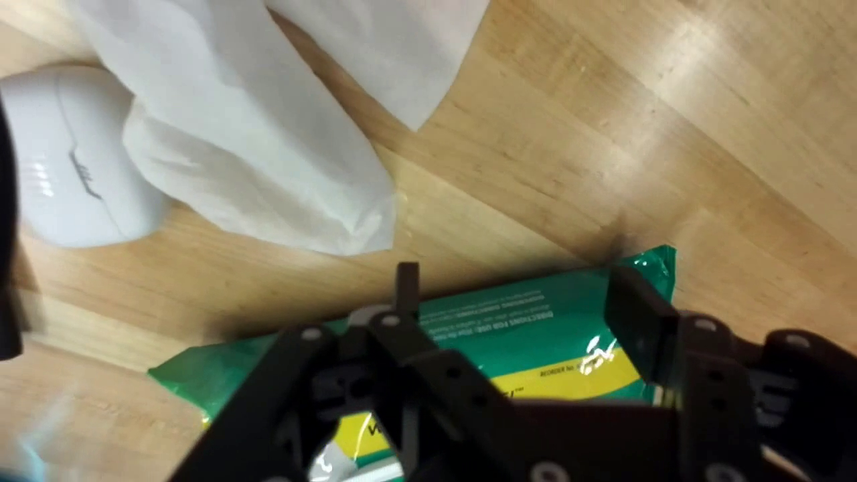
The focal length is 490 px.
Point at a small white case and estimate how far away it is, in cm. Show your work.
Pixel: (80, 161)
Edges: (70, 66), (100, 246)
Apparent size = √((100 - 70)² + (246 - 66)²) = 182 px
Real size ≈ 6.1 cm
Distance = focal length · real size / apparent size = 490 · 6.1 / 182 = 16.4 cm
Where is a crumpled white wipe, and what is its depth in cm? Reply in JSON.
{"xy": [268, 140], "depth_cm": 16.8}
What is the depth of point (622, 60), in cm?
20.4
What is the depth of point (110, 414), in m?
0.252
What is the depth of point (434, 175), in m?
0.215
